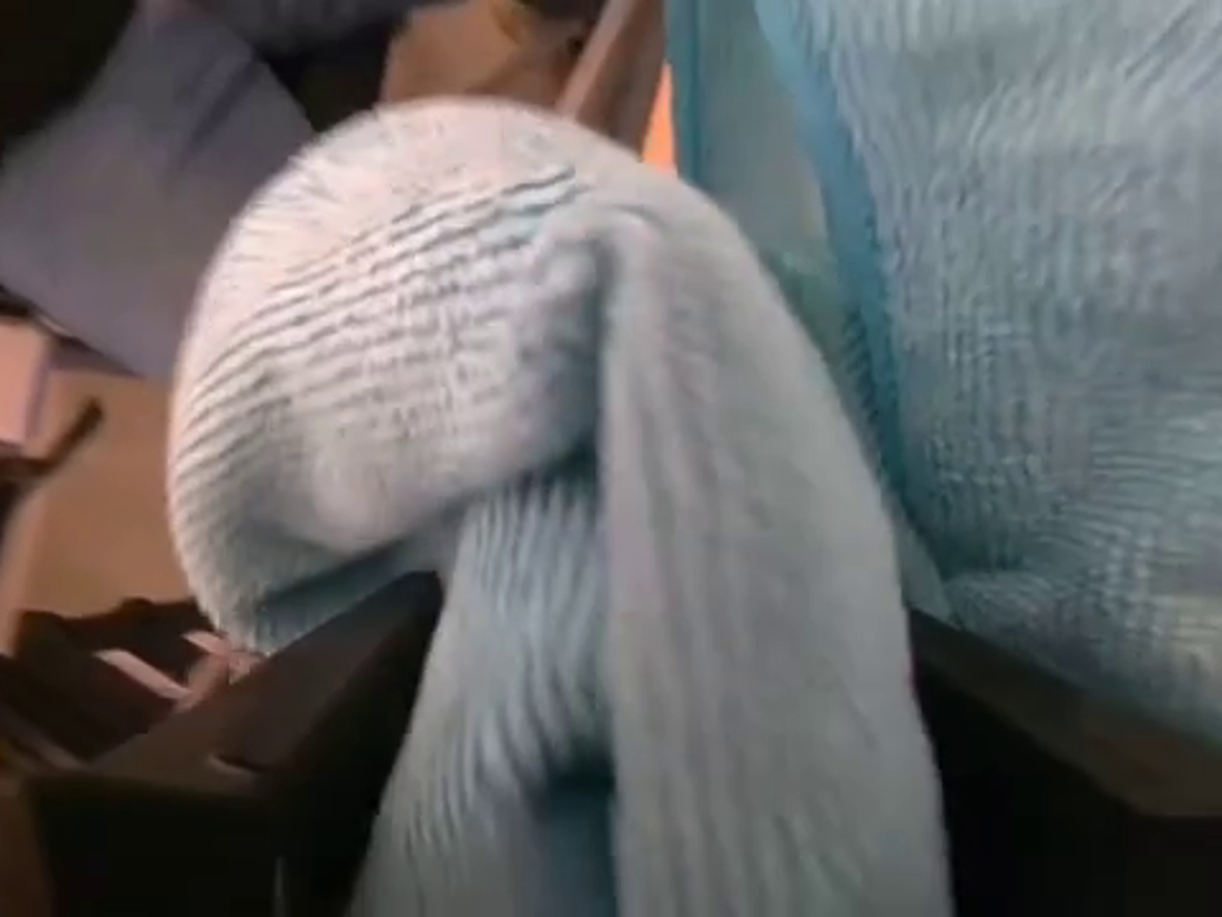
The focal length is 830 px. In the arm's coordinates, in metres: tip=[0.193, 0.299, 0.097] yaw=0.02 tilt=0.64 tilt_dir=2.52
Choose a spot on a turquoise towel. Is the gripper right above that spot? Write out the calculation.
Turquoise towel: at (581, 510)
Spot straight below the gripper: (641, 604)
Offset right in the picture: about 0.008 m, ignoring height (the point only appears left of the landing spot because of the viewpoint)
Offset up in the picture: about 0.014 m
Picture right, in the arm's axes = (cos(yaw), sin(yaw)) = (cos(0.02), sin(0.02)) = (1.000, 0.020)
Picture up, in the arm's axes = (-sin(yaw), cos(yaw)) = (-0.020, 1.000)
Move = offset right * picture right + offset up * picture up = 0.008 * (1.000, 0.020) + 0.014 * (-0.020, 1.000) = (0.008, 0.014) m
New position = tip + move = (0.193, 0.299) + (0.008, 0.014) = (0.201, 0.313) m
Length of the move = sqrt(0.008^2 + 0.014^2) = 0.016 m
Lined up (within 0.02 m)? 0.016 < 0.02, so yes
